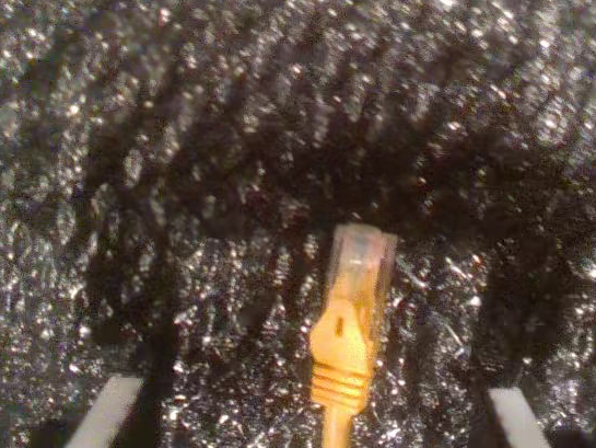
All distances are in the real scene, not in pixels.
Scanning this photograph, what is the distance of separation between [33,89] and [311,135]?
2.07 inches

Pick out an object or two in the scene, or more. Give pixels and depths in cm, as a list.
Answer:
- black foam mat (182, 139): 13.0 cm

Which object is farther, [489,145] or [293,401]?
[293,401]

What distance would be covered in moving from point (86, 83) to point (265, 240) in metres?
0.04

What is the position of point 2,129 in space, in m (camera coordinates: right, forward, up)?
(-0.056, 0.131, 0.018)

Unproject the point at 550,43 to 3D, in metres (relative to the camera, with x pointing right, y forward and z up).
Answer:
(0.047, 0.123, 0.033)

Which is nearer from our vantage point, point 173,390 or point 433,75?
point 433,75

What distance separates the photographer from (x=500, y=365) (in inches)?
5.70

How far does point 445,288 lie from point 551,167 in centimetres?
3.2

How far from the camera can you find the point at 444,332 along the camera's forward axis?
0.469 ft

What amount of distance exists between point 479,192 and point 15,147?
0.299 ft

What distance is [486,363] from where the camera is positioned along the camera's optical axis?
0.14m

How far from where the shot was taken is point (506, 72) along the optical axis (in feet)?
0.41

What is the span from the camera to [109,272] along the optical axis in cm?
14.0

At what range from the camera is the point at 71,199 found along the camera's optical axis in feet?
0.44

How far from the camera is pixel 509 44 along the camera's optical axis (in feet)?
0.41

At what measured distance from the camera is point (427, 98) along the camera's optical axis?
5.00 inches
